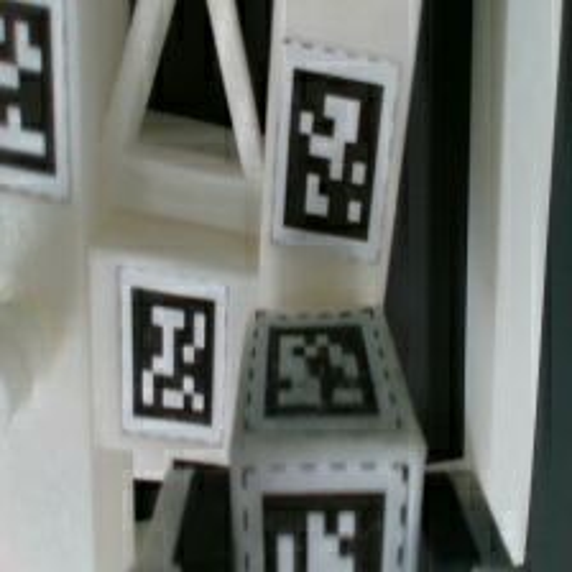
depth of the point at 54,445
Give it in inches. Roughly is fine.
4 inches
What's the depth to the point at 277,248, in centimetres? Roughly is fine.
10 centimetres
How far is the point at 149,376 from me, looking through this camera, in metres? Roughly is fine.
0.11 metres
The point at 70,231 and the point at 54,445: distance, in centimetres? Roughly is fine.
3 centimetres
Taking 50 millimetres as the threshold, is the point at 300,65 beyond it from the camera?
yes
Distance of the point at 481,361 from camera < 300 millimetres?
yes
